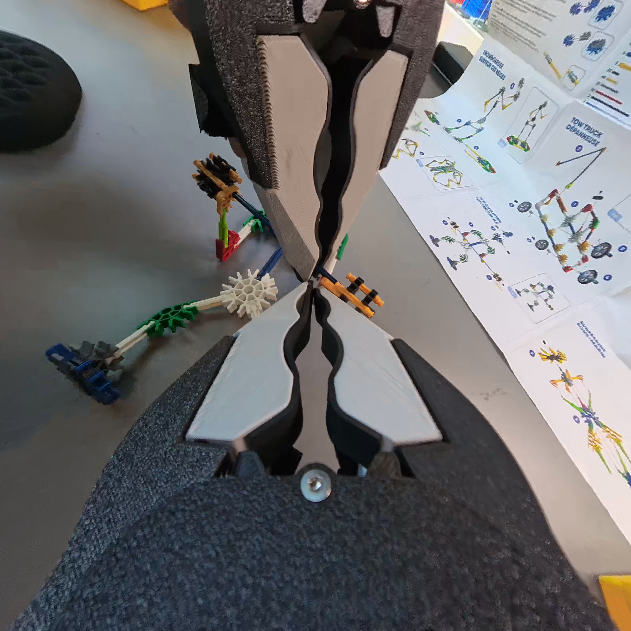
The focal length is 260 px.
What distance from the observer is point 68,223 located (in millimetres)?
187

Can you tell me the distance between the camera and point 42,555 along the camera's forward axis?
0.119 m

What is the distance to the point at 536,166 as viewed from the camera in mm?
337

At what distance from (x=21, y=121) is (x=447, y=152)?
44.0 centimetres

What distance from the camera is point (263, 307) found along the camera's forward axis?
175 millimetres

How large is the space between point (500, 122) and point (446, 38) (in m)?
0.463

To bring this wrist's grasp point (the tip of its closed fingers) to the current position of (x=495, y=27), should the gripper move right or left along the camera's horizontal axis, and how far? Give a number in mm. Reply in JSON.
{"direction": "right", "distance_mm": 236}

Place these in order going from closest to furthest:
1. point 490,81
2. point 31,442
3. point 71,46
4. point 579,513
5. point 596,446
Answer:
point 31,442 < point 579,513 < point 596,446 < point 71,46 < point 490,81

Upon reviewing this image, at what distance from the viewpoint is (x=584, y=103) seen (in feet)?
0.910

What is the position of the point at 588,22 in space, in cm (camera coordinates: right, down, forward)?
(26.8, -28.8, 26.0)

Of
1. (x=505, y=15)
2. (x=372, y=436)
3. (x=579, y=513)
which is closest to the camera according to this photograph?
(x=372, y=436)

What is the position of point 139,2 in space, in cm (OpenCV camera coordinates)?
(-20.2, -36.1, 30.5)

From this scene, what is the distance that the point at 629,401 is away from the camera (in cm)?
25.4

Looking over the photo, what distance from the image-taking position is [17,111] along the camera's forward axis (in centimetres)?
19.3

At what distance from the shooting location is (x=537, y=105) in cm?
31.9

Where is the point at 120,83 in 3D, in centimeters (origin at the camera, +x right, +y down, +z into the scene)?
(-19.0, -22.5, 25.7)

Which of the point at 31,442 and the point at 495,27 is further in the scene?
the point at 495,27

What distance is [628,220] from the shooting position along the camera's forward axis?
27.3 cm

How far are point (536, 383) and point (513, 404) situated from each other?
1.53 inches

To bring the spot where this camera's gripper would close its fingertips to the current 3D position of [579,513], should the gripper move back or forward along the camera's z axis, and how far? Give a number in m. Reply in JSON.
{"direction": "forward", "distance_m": 0.041}

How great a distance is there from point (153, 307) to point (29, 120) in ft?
0.570

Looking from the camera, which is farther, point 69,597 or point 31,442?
point 31,442

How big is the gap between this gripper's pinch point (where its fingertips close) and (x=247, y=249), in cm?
9.4

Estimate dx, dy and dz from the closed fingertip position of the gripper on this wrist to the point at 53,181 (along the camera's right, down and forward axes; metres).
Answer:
(-0.195, -0.085, 0.044)

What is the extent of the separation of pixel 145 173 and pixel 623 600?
441mm

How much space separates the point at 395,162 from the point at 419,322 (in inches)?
8.60

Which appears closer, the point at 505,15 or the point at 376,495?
the point at 376,495
